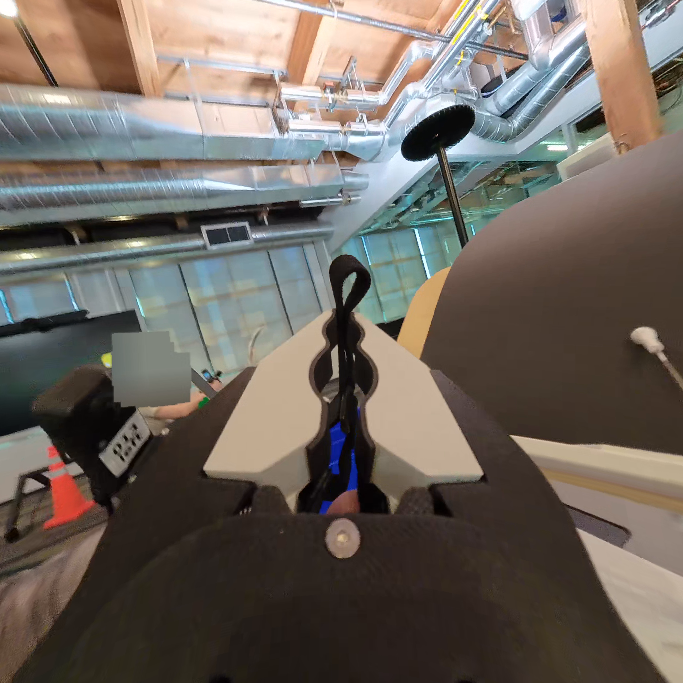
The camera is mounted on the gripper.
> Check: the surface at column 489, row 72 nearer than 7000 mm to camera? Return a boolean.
True
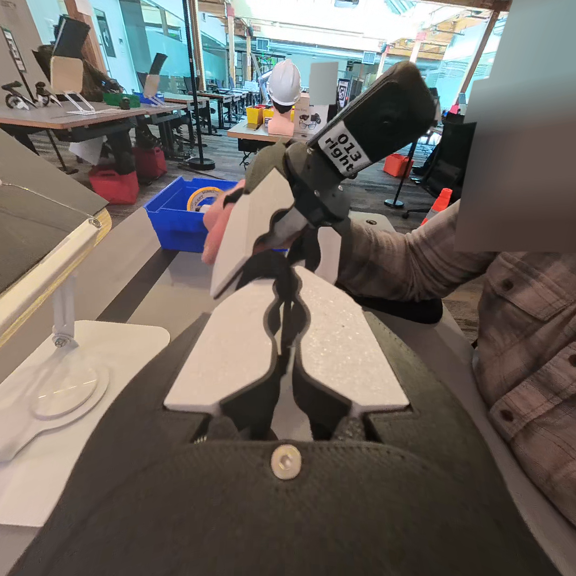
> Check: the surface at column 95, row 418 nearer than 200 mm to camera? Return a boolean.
False
